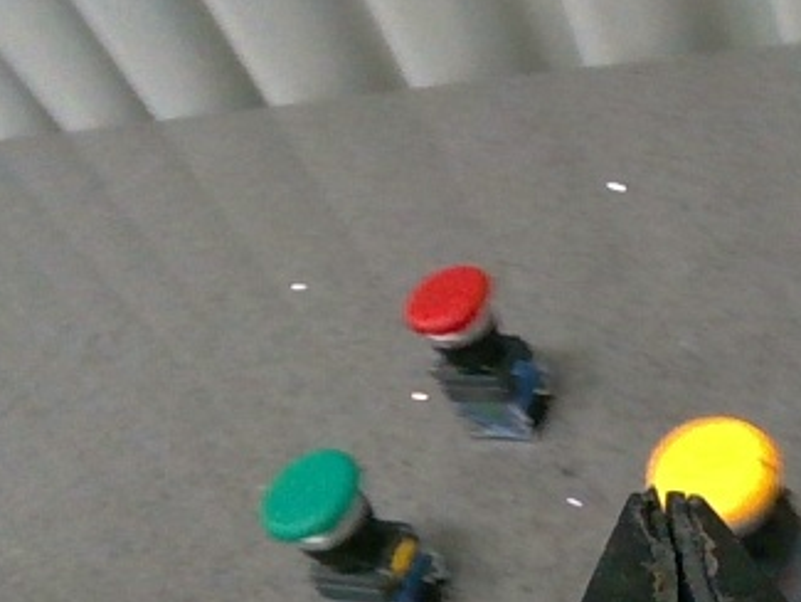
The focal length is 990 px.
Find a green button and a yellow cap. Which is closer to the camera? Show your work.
Green button: pixel (311, 494), depth: about 34.8 cm
Yellow cap: pixel (723, 462), depth: about 29.4 cm
Compare the depths: 29.4 < 34.8
Answer: yellow cap
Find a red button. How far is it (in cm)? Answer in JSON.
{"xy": [447, 302], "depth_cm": 40.6}
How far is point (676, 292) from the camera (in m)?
0.482
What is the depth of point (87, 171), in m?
0.857
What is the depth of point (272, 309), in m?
0.593
